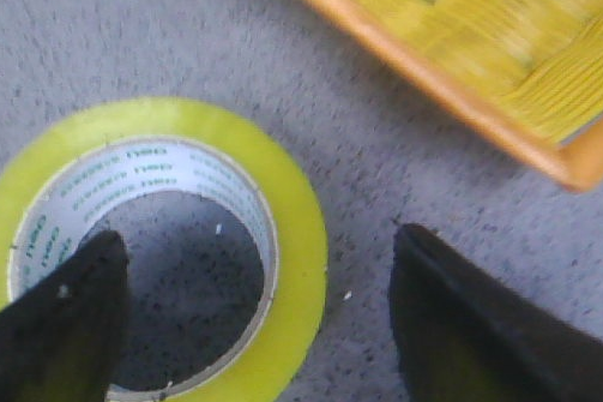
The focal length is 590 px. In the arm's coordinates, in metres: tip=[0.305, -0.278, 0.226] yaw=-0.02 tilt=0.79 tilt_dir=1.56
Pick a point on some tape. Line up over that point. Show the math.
Tape: pixel (116, 153)
Where the gripper would land: (247, 330)
Offset right in the image ≈ -0.045 m
Offset up in the image ≈ 0.057 m
Image right, in the arm's axes = (cos(yaw), sin(yaw)) = (cos(-0.02), sin(-0.02)) = (1.000, -0.020)
Image up, in the arm's axes = (-sin(yaw), cos(yaw)) = (0.020, 1.000)
Move = offset right × image right + offset up × image up = -0.045 × (1.000, -0.020) + 0.057 × (0.020, 1.000) = (-0.044, 0.058) m
New position = tip + move = (0.305, -0.278) + (-0.044, 0.058) = (0.261, -0.220) m
Length of the move = √((-0.044)² + 0.058²) = 0.073 m
Already lined up (within 0.02 m)? 0.073 ≥ 0.02, so no
